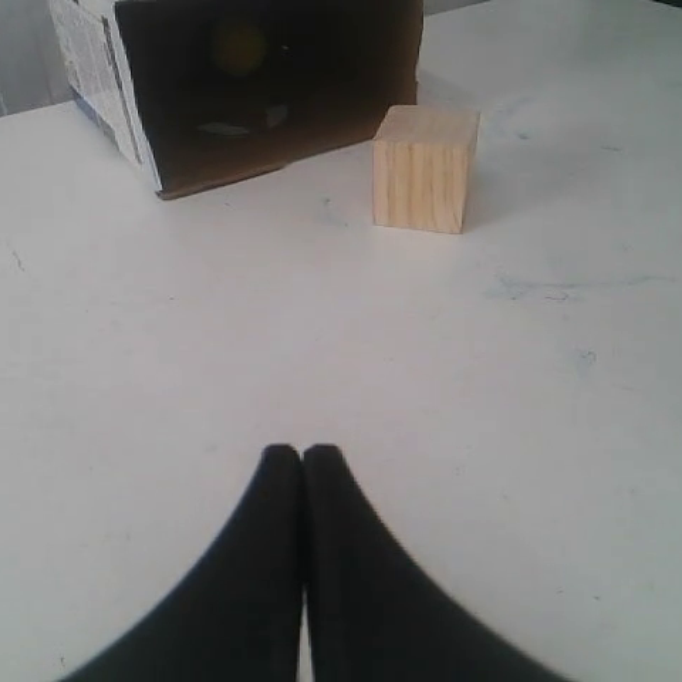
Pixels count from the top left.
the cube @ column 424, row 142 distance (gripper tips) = 0.349 m.
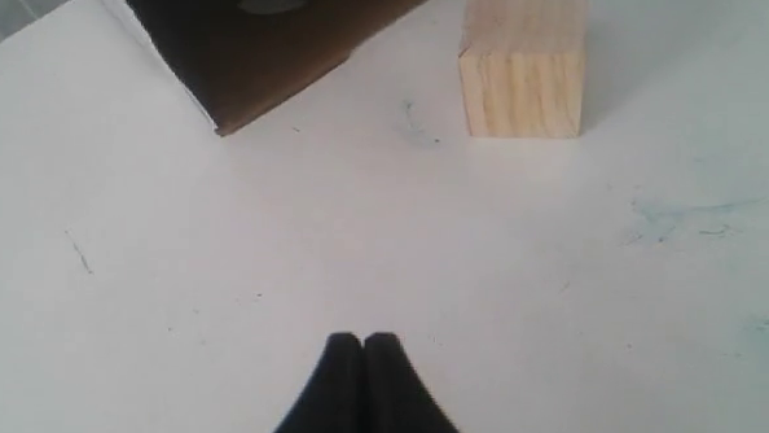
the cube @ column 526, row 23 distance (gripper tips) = 0.255 m.
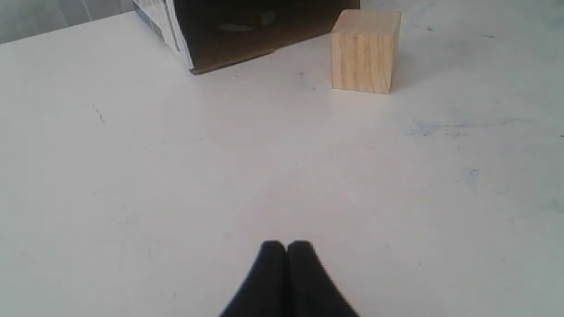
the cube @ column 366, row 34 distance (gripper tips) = 0.348 m.
